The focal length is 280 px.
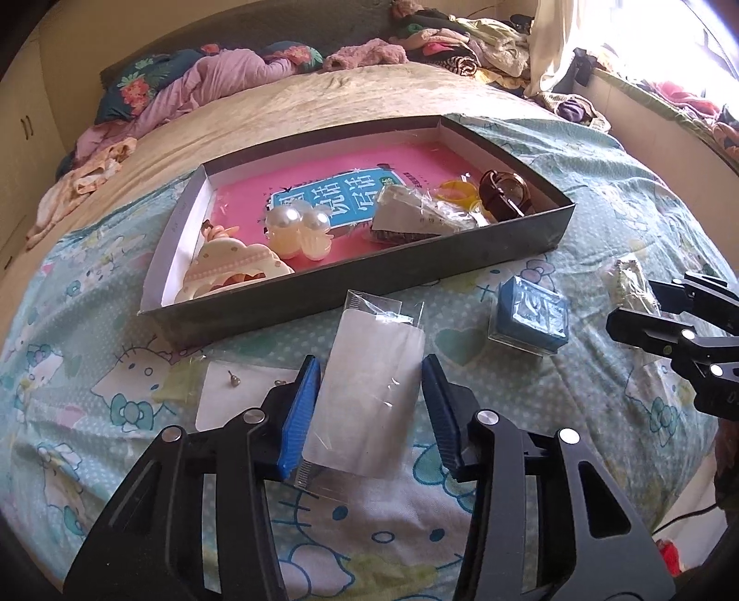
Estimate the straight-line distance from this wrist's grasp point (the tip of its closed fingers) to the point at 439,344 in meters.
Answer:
0.041

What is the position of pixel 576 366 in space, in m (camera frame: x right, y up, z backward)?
(0.125, -0.043, -0.134)

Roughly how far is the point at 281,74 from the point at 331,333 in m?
1.425

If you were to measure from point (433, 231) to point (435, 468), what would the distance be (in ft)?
0.432

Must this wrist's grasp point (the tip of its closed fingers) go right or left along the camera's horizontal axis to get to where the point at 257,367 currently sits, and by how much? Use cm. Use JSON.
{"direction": "left", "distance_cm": 5.6}

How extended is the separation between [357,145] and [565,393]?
0.317 metres

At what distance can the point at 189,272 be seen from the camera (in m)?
0.147

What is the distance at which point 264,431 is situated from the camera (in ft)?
0.232

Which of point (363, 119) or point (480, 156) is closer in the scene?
point (480, 156)

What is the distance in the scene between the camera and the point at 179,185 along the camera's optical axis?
0.311 metres

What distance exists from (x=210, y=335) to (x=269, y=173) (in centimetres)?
21.5

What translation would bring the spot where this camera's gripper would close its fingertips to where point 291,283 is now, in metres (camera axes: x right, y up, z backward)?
(-0.038, 0.040, -0.006)

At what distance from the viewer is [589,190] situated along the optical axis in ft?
0.787

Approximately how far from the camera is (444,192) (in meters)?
0.222

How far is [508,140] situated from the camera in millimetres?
317

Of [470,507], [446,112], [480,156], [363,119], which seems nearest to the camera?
[470,507]

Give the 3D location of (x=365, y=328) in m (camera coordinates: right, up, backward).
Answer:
(-0.002, -0.015, -0.123)

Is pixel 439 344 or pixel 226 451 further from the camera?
pixel 439 344

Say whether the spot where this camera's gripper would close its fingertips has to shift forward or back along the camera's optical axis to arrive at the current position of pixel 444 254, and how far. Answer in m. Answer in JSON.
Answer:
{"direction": "forward", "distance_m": 0.025}

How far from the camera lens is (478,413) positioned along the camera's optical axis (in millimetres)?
76

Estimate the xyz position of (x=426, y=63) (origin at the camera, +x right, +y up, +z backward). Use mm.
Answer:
(320, 1299, -1184)

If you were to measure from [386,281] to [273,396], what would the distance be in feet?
0.300

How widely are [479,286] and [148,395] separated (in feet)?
0.712

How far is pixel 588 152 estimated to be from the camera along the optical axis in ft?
1.128

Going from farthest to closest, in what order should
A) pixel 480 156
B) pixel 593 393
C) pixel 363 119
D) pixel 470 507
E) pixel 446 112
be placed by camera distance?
pixel 446 112, pixel 363 119, pixel 480 156, pixel 593 393, pixel 470 507

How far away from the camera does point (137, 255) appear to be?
8.37 inches

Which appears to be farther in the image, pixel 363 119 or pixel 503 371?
pixel 363 119
